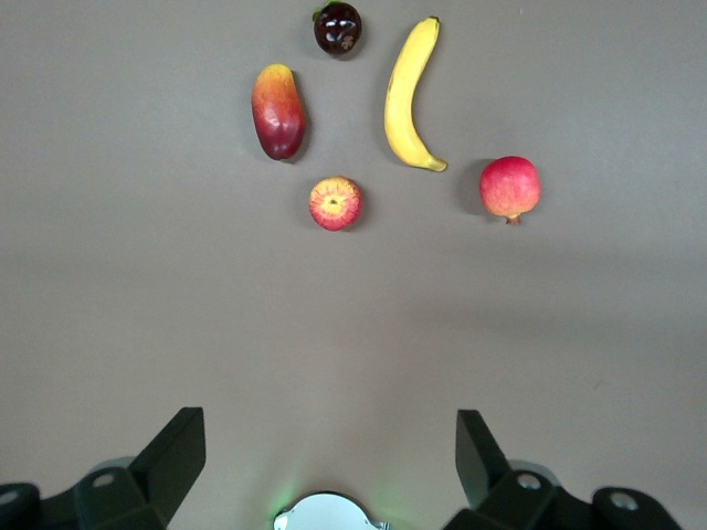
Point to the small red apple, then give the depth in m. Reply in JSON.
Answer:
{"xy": [335, 203], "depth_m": 0.554}

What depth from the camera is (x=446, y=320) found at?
25.40 inches

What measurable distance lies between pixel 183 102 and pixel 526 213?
20.08 inches

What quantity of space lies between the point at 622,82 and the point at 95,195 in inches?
30.02

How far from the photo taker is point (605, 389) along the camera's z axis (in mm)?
647

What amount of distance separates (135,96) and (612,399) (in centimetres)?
83.9

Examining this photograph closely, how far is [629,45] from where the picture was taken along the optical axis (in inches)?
21.40

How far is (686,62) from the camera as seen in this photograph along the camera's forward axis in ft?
1.781

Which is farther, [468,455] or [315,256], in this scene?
[315,256]

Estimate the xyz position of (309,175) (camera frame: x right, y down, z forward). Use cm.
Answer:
(-6.8, -13.6, 61.4)

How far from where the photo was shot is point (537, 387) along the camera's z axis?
656mm

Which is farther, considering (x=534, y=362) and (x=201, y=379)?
(x=201, y=379)

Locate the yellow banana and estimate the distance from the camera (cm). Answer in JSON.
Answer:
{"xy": [407, 94], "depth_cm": 54.5}

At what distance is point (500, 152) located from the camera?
1.922 feet

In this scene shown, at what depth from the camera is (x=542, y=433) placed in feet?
2.205

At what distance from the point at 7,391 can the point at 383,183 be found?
29.04 inches

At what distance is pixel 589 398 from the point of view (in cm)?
65.2

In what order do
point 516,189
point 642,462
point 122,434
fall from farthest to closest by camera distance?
point 122,434, point 642,462, point 516,189

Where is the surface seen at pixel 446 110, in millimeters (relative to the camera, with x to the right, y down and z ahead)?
(122, -216, 579)
